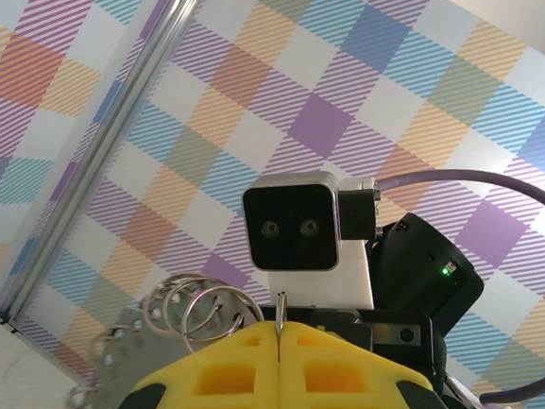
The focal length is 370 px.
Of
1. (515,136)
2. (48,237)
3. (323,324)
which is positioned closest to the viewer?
(323,324)

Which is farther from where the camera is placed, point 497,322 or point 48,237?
point 48,237

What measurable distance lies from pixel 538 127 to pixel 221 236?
0.58m

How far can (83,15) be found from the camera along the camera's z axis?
20.76 inches

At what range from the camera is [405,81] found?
0.63 meters

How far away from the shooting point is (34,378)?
0.66 meters

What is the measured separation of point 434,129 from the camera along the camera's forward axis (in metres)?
0.63

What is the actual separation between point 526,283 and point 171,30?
0.77 m

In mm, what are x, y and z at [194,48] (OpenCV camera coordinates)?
(-148, -294, 696)

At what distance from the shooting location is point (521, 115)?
603mm

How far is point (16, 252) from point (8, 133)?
0.921 feet

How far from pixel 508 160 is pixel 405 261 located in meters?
0.50

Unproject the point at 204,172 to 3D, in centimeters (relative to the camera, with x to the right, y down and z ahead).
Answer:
(-13.0, -6.1, 71.0)

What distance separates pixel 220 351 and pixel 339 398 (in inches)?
1.03

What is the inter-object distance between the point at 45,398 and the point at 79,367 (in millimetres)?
151

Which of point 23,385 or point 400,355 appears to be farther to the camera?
point 23,385

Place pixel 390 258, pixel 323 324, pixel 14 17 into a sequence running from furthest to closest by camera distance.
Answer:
pixel 14 17 > pixel 390 258 > pixel 323 324

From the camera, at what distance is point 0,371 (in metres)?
0.63

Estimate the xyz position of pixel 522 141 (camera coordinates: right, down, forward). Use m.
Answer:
(0.416, -0.105, 0.606)

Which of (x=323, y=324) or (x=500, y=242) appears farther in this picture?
(x=500, y=242)

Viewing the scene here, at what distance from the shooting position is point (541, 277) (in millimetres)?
620

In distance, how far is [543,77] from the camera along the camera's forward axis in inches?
23.34

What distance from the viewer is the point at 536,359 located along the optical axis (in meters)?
0.63
